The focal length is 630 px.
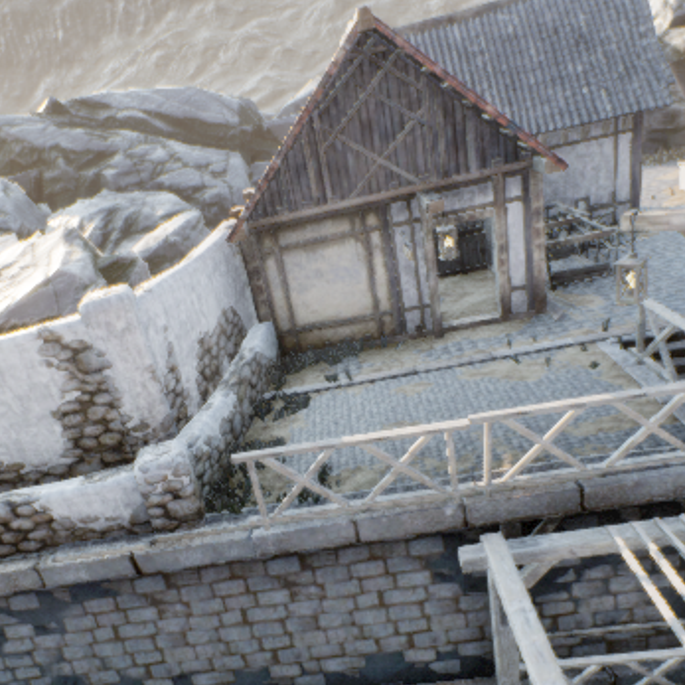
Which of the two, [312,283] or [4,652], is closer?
[4,652]

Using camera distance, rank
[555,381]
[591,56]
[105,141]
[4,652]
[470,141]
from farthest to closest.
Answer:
[105,141] > [591,56] > [470,141] > [555,381] > [4,652]

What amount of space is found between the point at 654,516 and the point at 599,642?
2.01m

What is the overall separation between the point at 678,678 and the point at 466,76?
47.8ft

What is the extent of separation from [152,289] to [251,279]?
397 cm

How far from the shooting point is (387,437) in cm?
782

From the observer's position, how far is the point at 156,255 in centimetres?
1995

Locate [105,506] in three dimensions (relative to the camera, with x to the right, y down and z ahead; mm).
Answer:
(-3334, 2307, 8345)

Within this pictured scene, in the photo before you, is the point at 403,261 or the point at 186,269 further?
the point at 403,261

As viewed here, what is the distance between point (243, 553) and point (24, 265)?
373 inches

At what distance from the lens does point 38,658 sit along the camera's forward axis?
347 inches

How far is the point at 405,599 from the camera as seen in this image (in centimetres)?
868

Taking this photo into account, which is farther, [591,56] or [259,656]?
[591,56]

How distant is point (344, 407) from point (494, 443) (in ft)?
9.61

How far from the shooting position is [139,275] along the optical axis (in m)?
15.7

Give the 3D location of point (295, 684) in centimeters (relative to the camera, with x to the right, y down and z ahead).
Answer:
(-71, 516, 892)

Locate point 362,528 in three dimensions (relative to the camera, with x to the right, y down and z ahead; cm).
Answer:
(24, 249, 821)

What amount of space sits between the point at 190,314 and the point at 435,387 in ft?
14.7

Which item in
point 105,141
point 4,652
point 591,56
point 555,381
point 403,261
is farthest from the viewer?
point 105,141

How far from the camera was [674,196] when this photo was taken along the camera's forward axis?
68.5ft

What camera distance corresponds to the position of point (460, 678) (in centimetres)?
892

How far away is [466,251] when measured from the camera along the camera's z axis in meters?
17.4

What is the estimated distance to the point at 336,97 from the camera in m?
12.0
